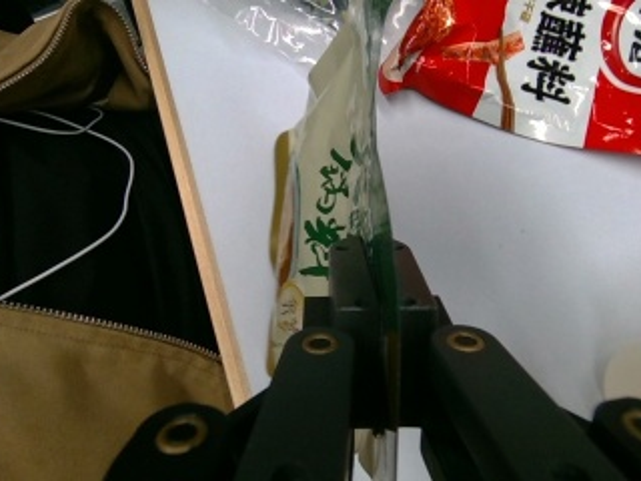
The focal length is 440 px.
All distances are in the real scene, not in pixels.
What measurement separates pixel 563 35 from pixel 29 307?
0.317 m

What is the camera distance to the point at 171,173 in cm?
30.8

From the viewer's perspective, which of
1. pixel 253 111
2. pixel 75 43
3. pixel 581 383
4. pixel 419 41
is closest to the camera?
pixel 581 383

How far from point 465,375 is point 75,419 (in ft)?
0.687

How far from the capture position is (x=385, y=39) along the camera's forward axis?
246 millimetres

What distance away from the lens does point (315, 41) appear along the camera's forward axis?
0.835 feet

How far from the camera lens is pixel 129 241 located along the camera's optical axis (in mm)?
269

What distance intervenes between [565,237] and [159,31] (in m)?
0.272

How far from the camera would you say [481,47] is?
0.747 ft

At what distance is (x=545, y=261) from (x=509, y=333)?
0.131 feet

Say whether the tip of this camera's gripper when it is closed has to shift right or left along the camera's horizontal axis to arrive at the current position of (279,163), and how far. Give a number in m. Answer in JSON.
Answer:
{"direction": "left", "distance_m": 0.034}

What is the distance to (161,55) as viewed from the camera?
0.279m

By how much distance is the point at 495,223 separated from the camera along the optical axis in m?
0.217

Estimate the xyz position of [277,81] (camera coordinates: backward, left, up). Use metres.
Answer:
(-0.258, 0.025, 0.094)

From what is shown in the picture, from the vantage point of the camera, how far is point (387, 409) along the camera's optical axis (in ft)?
0.254

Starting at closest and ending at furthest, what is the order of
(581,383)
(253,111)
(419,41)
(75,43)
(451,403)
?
(451,403)
(581,383)
(419,41)
(253,111)
(75,43)

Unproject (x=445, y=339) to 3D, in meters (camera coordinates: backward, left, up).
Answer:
(-0.071, -0.021, -0.016)

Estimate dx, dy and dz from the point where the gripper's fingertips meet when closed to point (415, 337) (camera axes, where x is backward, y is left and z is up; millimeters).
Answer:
(37, -5, -10)

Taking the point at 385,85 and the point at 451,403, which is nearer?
the point at 451,403

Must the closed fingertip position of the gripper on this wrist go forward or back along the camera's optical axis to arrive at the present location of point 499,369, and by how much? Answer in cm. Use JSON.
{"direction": "back", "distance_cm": 4.9}

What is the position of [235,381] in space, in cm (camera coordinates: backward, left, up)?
(-21.6, 4.2, -7.0)

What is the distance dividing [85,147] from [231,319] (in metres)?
0.173

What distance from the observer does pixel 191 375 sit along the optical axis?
0.772 feet

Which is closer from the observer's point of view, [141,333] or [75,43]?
[141,333]

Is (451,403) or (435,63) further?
(435,63)

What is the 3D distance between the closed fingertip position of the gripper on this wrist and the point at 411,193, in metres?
0.125

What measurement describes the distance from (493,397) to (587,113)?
22.3 cm
